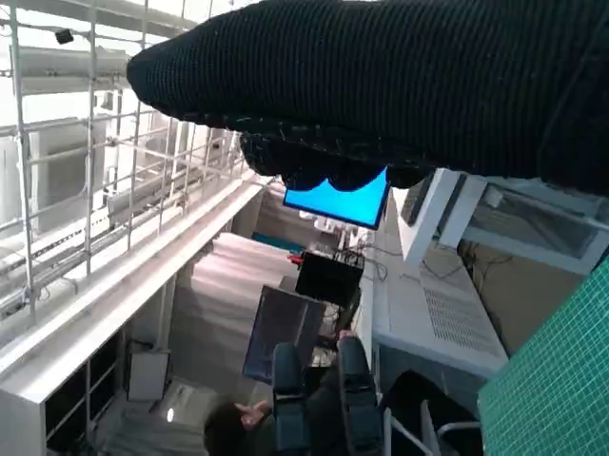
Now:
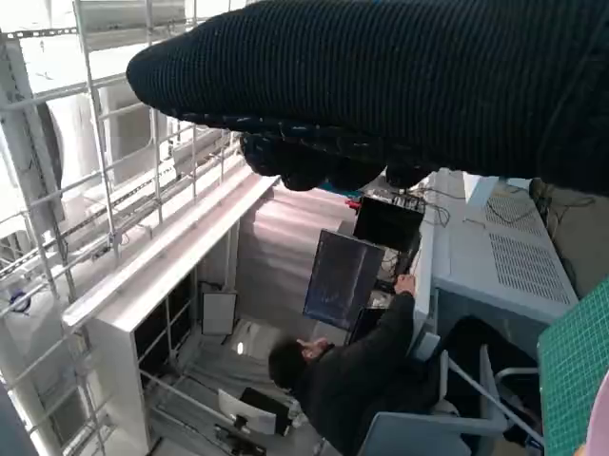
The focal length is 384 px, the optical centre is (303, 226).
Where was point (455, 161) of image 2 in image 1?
on the gripper
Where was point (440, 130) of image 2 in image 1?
on the gripper
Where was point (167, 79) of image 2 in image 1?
on the gripper
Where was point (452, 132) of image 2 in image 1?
on the gripper
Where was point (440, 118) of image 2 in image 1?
on the gripper
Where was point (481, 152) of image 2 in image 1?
on the gripper
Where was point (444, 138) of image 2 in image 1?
on the gripper
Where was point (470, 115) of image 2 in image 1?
on the gripper
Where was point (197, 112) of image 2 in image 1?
on the gripper
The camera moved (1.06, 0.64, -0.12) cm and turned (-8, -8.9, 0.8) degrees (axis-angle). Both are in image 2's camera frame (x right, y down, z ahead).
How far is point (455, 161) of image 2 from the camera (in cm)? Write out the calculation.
Same point in image 1: it moves with the camera, so can't triangulate
Depth by eye: about 6.1 cm
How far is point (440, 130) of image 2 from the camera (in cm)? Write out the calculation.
Same point in image 1: it moves with the camera, so can't triangulate
Depth by eye: about 5.9 cm
